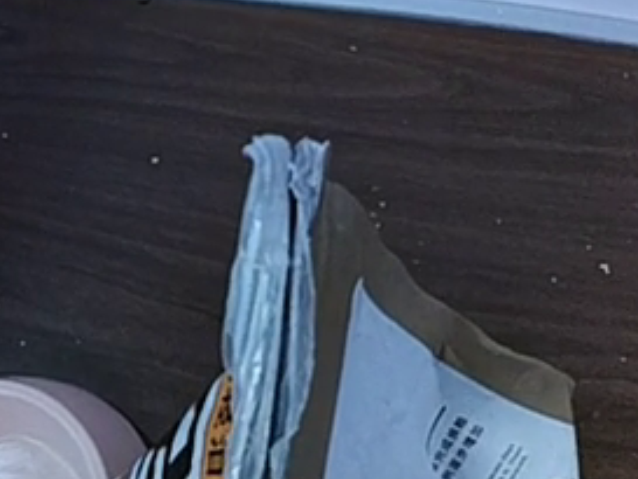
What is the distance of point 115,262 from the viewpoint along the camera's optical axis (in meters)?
0.462

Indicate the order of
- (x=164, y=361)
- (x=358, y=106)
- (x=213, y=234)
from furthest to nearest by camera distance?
(x=358, y=106), (x=213, y=234), (x=164, y=361)

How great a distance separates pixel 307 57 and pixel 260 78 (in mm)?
35

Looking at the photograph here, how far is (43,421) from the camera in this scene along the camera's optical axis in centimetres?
38.5

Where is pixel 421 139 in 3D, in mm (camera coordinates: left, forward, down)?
(-64, 486, -61)

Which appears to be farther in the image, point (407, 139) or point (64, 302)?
point (407, 139)

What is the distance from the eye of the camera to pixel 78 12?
547 mm

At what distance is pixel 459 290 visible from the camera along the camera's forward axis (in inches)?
17.49

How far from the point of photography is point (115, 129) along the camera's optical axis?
501mm

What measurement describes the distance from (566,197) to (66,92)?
1.101ft

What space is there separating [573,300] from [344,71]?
20.6 cm

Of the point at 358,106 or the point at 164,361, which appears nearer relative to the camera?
the point at 164,361

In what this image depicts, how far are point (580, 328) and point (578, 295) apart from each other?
19mm

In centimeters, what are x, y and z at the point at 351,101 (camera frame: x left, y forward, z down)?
(-2.1, 50.0, -8.7)

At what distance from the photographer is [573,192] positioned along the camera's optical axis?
0.464 meters

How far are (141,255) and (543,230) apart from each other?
23.8 centimetres

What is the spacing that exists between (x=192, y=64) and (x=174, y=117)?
4.4cm

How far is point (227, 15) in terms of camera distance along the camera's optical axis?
1.760 feet

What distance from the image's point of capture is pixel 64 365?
43.6 cm

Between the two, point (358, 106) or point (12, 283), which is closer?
point (12, 283)

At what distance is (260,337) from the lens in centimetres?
13.0

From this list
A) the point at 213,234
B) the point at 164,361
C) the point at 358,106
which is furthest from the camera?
the point at 358,106

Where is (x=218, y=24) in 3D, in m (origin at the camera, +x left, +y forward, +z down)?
(0.068, 0.533, -0.149)
